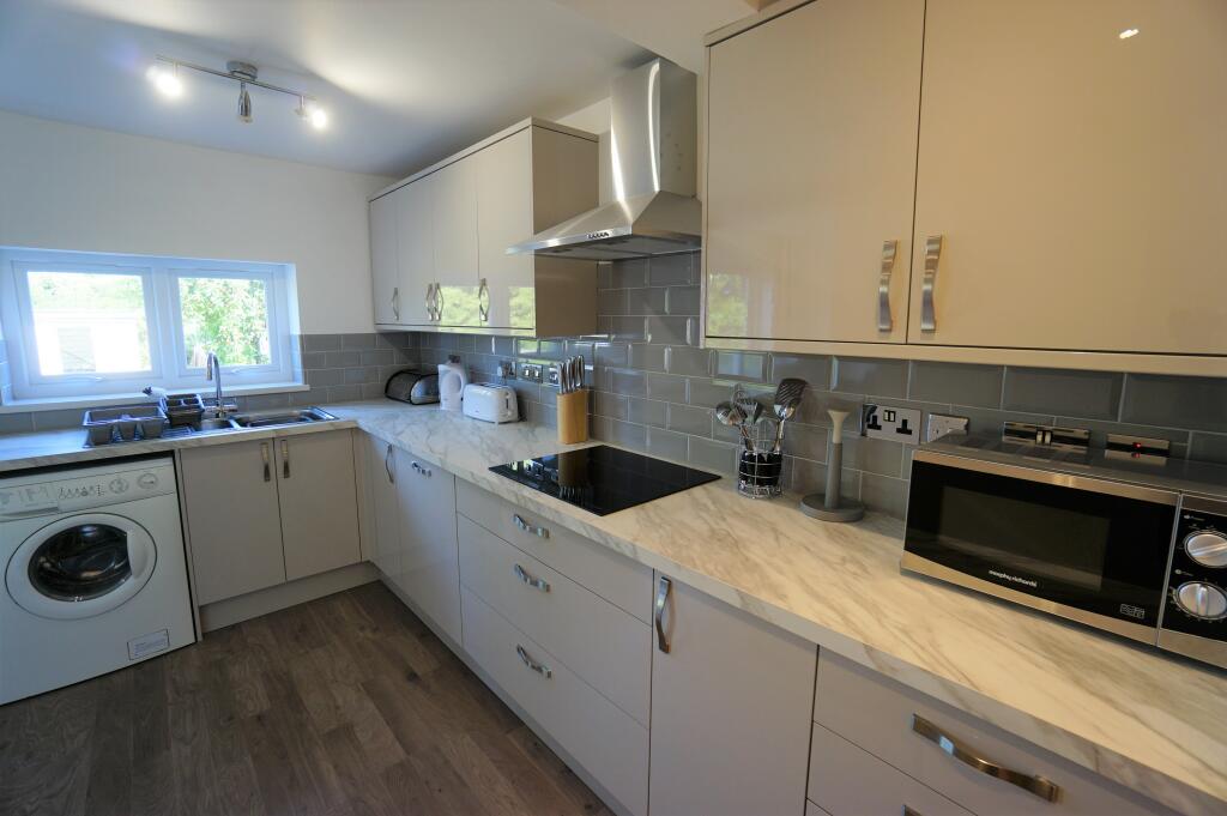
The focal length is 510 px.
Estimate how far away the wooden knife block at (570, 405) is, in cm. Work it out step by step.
Opposite edges: (572, 356), (572, 445)
True span ≈ 38.0 cm
Span in pixels = 445 − 356 = 89 px
Distance = focal length × true span ÷ span in pixels = 510 × 38.0 ÷ 89 = 217.8 cm
